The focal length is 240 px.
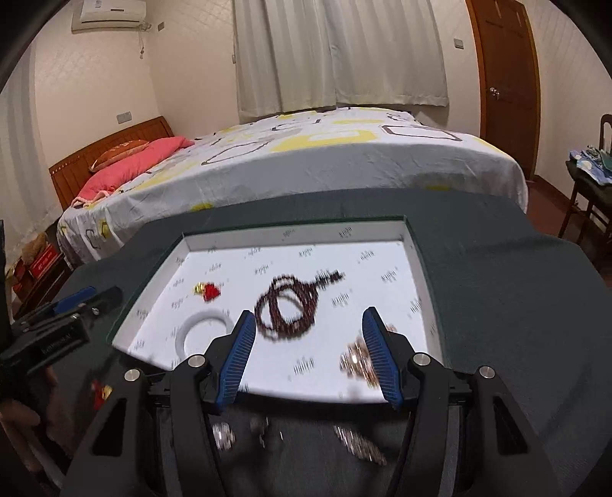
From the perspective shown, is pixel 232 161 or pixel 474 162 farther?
pixel 232 161

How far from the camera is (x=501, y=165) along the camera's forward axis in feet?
1.25

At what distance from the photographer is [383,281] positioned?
0.782 ft

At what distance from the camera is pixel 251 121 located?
1.67 m

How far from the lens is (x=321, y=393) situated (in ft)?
0.52

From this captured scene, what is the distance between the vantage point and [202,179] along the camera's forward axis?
54.2cm

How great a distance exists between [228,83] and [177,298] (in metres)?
2.03

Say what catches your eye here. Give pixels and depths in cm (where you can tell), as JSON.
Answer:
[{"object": "dark red bead bracelet", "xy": [287, 308]}, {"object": "white shallow box", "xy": [291, 231], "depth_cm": 30.4}, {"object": "white bangle", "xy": [205, 331]}, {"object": "gold pearl brooch", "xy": [358, 361], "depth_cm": 17.2}, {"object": "table", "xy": [497, 275], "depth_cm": 20.8}]

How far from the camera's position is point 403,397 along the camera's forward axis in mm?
61

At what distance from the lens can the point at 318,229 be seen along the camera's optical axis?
0.30 metres

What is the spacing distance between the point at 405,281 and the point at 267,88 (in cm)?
188.6

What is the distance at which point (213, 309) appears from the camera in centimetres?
24.4

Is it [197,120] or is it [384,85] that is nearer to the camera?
[384,85]

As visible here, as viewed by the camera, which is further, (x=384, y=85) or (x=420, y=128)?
(x=384, y=85)

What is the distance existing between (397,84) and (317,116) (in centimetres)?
75.2

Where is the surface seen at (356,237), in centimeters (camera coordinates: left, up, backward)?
(-6.0, 2.4, -29.3)

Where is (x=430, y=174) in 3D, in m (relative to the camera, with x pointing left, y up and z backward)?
(-0.261, 0.176, -0.436)

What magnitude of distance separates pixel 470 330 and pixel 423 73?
1909 millimetres
